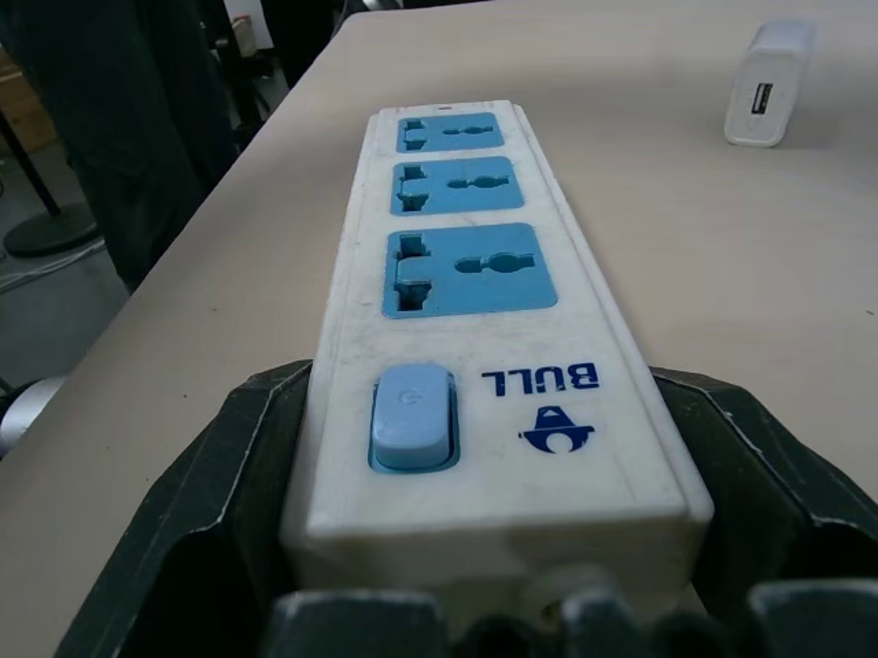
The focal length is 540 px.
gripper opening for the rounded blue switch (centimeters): 1.1
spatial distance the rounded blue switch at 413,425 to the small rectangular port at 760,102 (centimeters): 20.5
